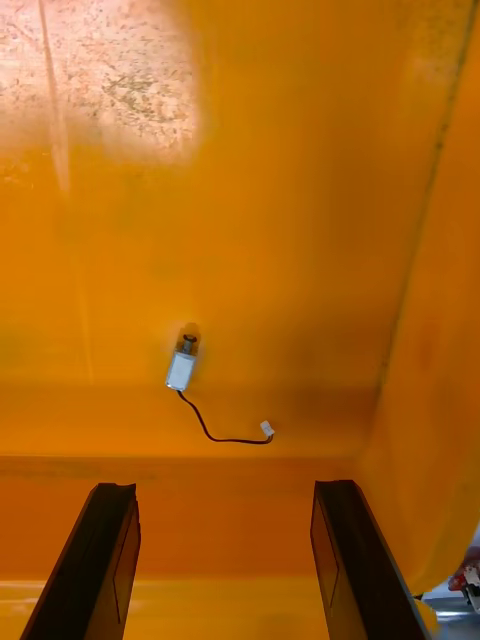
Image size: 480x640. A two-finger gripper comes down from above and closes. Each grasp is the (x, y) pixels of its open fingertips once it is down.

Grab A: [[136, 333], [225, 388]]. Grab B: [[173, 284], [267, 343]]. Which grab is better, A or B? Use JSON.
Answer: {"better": "A", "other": "misses"}

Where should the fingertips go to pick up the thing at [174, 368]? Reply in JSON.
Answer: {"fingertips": [[150, 349], [216, 366]]}

